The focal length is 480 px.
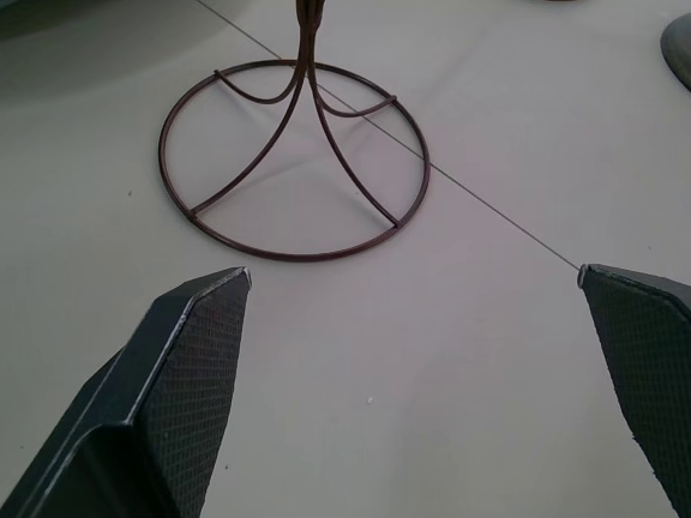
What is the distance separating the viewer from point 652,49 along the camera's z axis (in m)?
0.403

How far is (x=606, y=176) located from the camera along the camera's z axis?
307 millimetres

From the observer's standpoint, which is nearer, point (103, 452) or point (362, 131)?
point (103, 452)

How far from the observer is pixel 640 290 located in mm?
81

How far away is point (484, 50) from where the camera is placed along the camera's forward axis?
0.361 metres

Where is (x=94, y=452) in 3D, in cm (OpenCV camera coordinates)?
(-3.0, 2.3, 5.6)

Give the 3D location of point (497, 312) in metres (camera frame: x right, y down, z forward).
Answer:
(0.076, 0.027, 0.237)

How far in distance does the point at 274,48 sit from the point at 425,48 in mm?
113

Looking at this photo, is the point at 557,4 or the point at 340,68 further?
the point at 557,4

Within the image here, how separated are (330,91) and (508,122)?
0.122 m

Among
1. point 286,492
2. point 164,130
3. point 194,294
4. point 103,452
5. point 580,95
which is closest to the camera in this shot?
point 103,452

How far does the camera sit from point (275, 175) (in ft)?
0.846

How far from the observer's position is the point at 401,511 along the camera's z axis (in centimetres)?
18.0

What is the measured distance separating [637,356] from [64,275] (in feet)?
0.708

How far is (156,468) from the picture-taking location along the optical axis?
0.200 feet

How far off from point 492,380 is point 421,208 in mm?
102

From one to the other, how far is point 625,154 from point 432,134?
0.462 ft

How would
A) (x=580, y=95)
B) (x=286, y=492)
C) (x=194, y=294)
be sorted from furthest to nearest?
(x=580, y=95), (x=286, y=492), (x=194, y=294)

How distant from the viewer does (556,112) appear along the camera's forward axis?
33.6 cm

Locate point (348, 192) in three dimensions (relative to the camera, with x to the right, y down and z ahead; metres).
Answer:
(0.002, -0.037, 0.262)

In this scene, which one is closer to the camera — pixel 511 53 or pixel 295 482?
pixel 295 482

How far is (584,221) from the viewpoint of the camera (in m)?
0.283

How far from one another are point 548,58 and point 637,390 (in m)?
0.359
